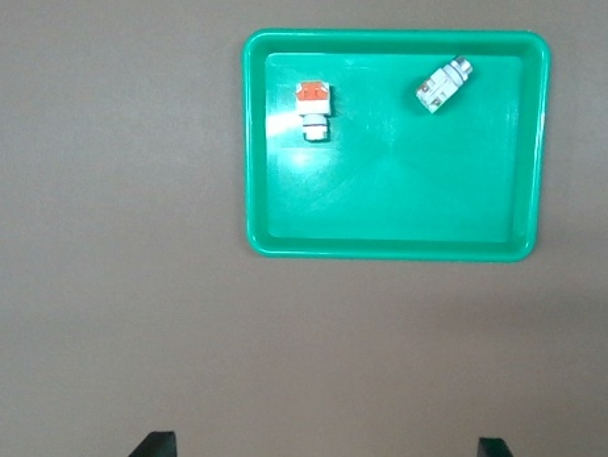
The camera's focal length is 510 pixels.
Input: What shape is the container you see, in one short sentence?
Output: It is a rectangle with rounded corners.
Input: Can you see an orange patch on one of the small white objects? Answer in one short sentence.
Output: Yes, one of them has an orange patch.
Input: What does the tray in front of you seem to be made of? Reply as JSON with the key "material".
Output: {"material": "plastic"}
Input: Is the width of the green tray at (395, 249) above 80 cm?
Output: no
